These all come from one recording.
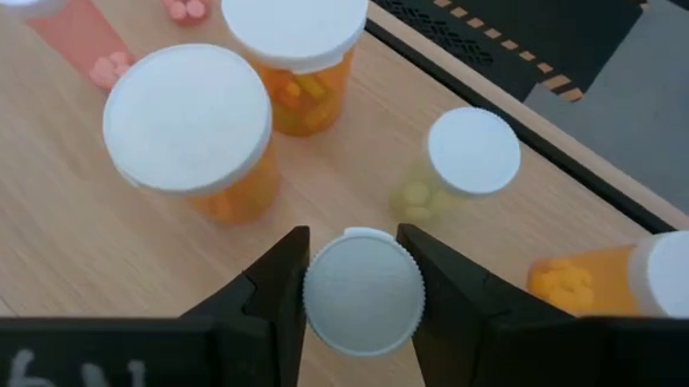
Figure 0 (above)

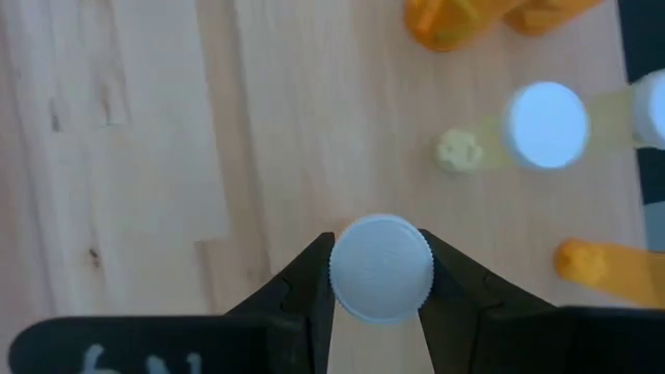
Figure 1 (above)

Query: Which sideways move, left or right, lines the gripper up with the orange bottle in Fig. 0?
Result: right
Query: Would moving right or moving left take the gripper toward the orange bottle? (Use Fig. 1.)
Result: right
